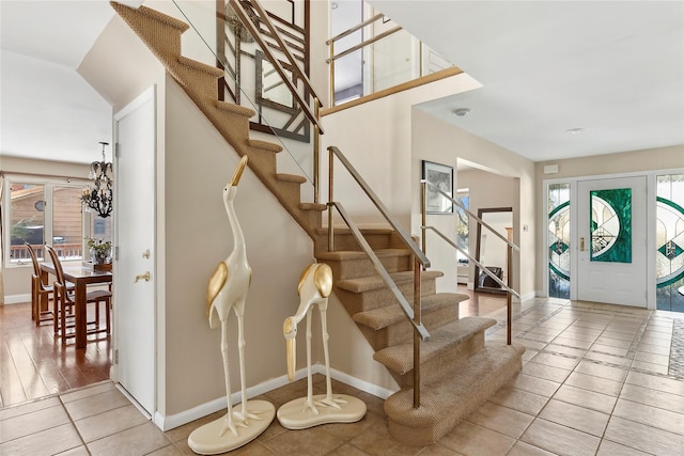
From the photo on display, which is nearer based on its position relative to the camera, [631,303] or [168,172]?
[168,172]

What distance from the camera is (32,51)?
8.29 ft

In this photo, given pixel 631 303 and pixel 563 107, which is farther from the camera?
pixel 631 303

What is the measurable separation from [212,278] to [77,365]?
2202 millimetres

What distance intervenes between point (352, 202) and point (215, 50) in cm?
225

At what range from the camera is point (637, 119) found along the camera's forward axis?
13.6 feet

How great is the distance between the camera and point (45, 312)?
16.0 ft

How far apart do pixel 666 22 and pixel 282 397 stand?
3.48 metres

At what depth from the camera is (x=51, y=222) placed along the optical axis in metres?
6.76

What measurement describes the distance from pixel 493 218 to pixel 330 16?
4949mm

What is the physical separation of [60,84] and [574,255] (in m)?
7.40

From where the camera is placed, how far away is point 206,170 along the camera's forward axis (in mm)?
2395

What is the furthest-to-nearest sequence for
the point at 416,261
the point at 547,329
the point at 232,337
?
the point at 547,329, the point at 232,337, the point at 416,261

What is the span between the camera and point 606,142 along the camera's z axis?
5.25m

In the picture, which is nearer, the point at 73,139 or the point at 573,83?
the point at 573,83

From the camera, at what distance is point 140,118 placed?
2492 mm

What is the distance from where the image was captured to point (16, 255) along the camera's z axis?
6.42m

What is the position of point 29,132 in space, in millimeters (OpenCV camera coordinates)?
(-4206, -1280, 4953)

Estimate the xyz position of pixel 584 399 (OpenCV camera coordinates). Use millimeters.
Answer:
(1720, 1222, 2615)

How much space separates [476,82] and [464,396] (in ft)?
8.40

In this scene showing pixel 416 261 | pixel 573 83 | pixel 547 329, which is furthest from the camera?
pixel 547 329

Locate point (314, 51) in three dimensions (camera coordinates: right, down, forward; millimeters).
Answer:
(-332, -2146, 4480)

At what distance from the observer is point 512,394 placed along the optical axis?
2.69 metres
